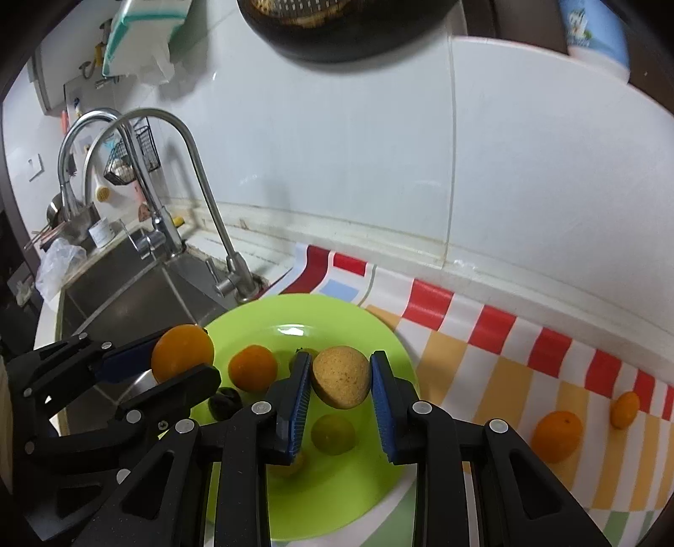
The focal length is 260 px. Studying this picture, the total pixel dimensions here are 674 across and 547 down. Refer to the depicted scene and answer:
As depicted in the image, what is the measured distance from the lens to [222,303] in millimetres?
327

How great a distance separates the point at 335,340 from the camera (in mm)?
225

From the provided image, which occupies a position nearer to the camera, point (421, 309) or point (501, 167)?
point (501, 167)

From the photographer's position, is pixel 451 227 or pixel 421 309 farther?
pixel 421 309

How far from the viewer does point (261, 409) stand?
7.7 cm

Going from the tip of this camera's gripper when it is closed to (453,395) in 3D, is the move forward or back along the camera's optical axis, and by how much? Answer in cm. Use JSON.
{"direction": "forward", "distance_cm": 5.0}

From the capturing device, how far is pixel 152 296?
1.233ft

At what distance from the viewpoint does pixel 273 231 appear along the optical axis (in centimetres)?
35.2

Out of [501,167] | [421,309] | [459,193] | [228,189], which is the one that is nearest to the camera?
[501,167]

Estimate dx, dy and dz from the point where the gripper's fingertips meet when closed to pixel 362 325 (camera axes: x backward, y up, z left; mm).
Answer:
(-93, 6, -18)

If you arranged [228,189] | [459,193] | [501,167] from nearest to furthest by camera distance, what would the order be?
[501,167] < [459,193] < [228,189]

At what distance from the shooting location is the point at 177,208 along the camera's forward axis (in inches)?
21.00

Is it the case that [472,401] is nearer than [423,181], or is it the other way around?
[472,401]

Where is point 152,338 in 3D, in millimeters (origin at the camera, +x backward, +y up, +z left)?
(-113, -26, 103)

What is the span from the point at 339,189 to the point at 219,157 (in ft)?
0.761

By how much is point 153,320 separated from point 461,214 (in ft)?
1.413

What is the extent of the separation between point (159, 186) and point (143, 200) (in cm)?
32.0

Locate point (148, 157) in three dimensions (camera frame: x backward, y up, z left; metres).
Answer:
(-0.458, 0.336, 0.485)

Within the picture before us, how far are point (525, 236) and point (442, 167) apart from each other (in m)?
0.090

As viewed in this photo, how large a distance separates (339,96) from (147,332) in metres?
0.394

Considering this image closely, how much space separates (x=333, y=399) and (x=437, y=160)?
18.9 centimetres

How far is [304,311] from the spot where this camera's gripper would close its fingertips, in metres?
0.124

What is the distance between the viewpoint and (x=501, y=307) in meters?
0.208

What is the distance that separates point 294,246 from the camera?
0.340 meters

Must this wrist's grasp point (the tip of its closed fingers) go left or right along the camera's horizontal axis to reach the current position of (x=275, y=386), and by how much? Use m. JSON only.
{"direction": "left", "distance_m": 0.027}

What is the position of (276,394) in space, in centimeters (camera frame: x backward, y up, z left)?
(-9.0, -3.9, 2.4)

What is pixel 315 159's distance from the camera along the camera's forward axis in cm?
25.2
